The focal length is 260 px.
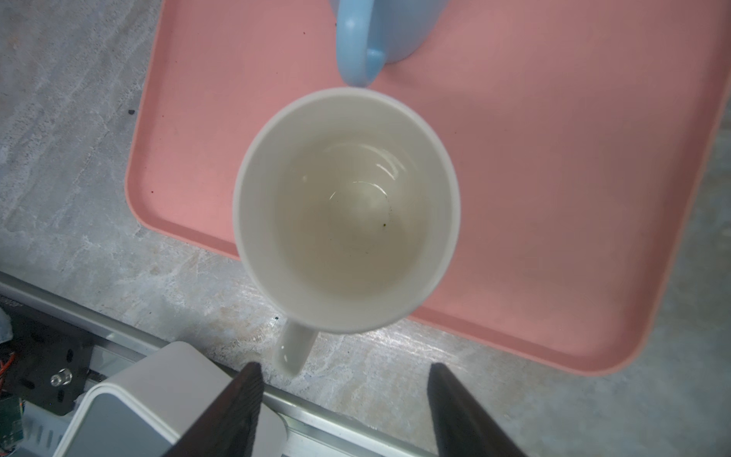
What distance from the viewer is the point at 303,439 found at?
0.662 feet

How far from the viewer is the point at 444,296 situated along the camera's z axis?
0.196 m

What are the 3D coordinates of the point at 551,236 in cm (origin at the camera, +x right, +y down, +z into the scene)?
(12.9, 0.5, 19.1)

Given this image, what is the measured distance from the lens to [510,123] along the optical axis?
19.1 cm

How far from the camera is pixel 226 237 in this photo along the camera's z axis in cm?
20.4

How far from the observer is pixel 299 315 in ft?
0.305

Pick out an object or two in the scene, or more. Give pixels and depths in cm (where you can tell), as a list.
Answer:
- cream-white mug (347, 210): 19.2 cm
- light-blue mug (378, 30)

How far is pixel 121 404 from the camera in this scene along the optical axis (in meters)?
0.140

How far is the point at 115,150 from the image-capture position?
0.686 ft

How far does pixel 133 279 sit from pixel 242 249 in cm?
19.6

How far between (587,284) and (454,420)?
172 millimetres

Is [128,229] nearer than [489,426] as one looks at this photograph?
No

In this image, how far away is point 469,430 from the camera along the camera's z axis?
2.64 inches

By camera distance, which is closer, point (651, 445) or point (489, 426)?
point (489, 426)

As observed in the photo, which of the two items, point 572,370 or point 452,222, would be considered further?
point 572,370

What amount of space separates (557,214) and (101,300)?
1.218 feet

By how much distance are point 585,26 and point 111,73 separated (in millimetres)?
369

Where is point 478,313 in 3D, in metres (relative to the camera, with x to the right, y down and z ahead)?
(0.081, 0.058, 0.195)
